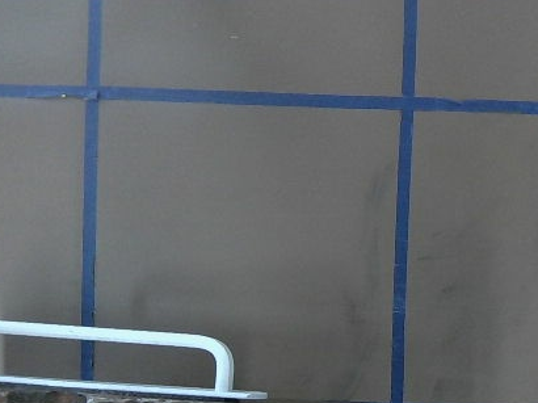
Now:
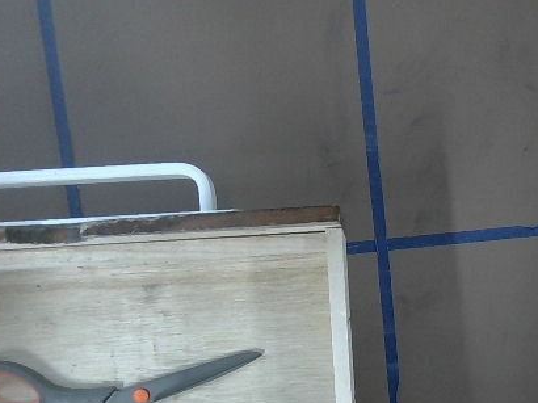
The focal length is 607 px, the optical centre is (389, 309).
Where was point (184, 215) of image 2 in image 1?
[197, 401]
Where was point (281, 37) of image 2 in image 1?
[323, 192]
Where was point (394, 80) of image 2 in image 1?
[430, 247]
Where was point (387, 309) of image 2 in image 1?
out of view
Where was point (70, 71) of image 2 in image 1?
[107, 199]
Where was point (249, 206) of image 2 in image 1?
[266, 353]
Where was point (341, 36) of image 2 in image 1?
[383, 198]
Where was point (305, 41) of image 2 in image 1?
[346, 199]
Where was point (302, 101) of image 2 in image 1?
[335, 257]
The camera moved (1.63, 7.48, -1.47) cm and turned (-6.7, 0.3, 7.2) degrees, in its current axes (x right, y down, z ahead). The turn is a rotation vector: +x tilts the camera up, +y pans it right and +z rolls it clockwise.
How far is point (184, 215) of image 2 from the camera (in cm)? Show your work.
Match in image 1: (197, 401)
Lens distortion: small
Without the rotation = (197, 401) rotated by (6.7, -0.3, -7.2) degrees = (205, 353)
Shift in y = 353 − 215 = 138 px
Pixels from centre = 353 − 309 = 44 px
Depth = (focal length × move down − pixels from centre × move ahead) / shift = (607 × 7.48 − 44 × (-1.47)) / 138 = (4540.36 − (-64.68)) / 138 = 4605.04 / 138 = 33.4 cm
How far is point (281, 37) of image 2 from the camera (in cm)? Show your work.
Match in image 1: (323, 192)
Lens distortion: small
Without the rotation = (323, 192) rotated by (6.7, -0.3, -7.2) degrees = (299, 126)
Shift in y = 126 − 37 = 89 px
Pixels from centre = 126 − 309 = -183 px
Depth = (focal length × move down − pixels from centre × move ahead) / shift = (607 × 7.48 − (-183) × (-1.47)) / 89 = (4540.36 − 269.01) / 89 = 4271.35 / 89 = 48.0 cm
